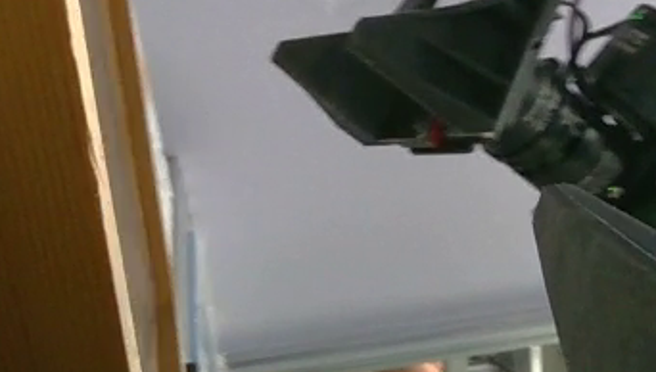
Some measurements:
Compute the depth of the spot at (x=282, y=158) in camera coordinates. A rough figure will do.
78 cm

which one is more distant the spot at (x=340, y=48) or the spot at (x=538, y=294)
the spot at (x=538, y=294)

quick q: the spot at (x=522, y=213) farther from cam than the spot at (x=609, y=12)? Return a boolean.
true

Compute the depth of the spot at (x=392, y=328) in camera coordinates. A rough figure will do.
96 cm

